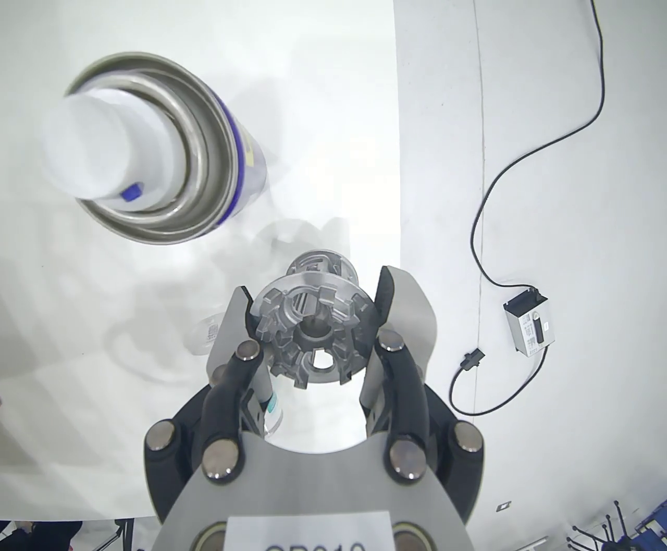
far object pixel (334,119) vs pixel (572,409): pixel (572,409)
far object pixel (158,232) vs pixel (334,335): pixel (334,335)
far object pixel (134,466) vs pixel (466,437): pixel (134,466)
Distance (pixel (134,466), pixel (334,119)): 0.34 m
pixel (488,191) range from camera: 0.75 m
